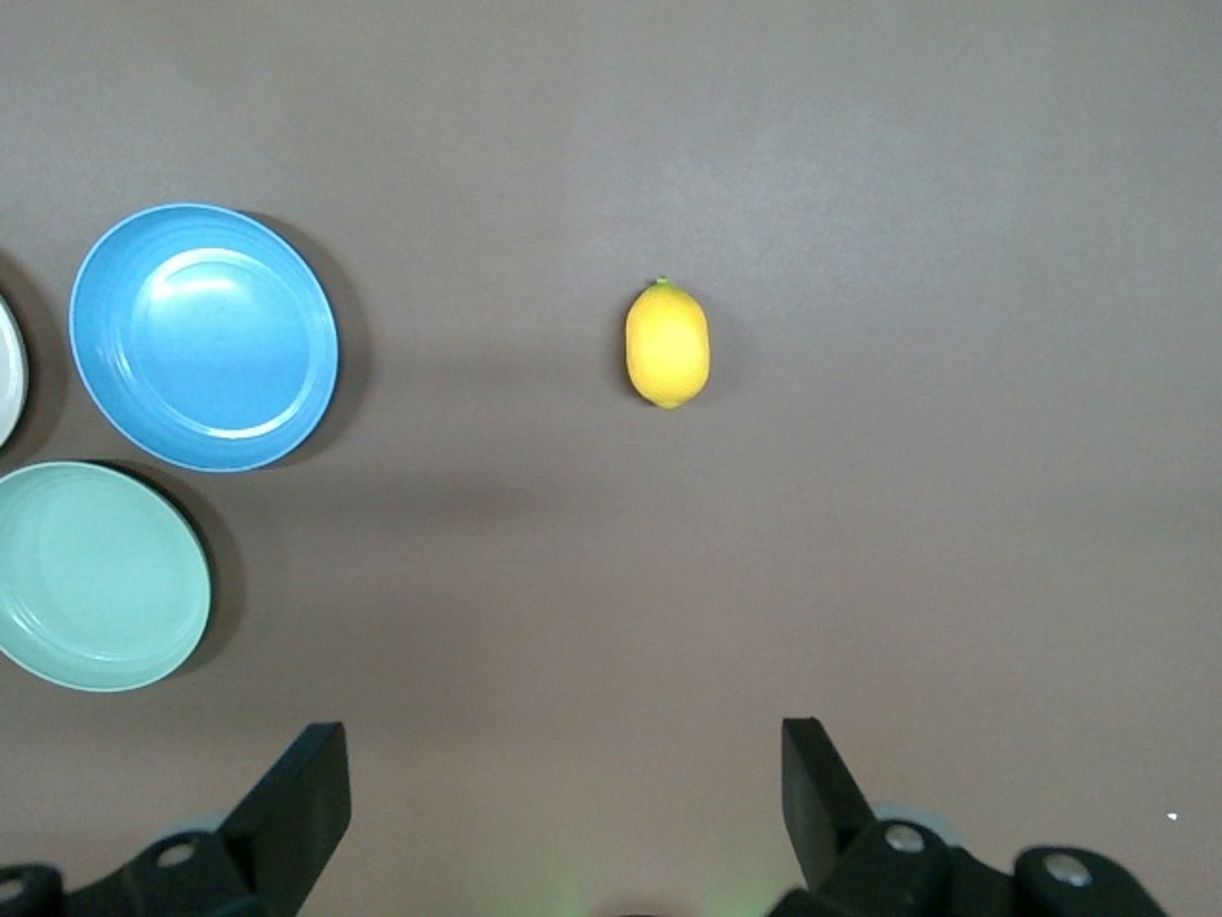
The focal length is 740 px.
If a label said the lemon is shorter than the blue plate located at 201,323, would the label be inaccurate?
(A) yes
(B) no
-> B
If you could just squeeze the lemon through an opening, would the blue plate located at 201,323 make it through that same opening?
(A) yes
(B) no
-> B
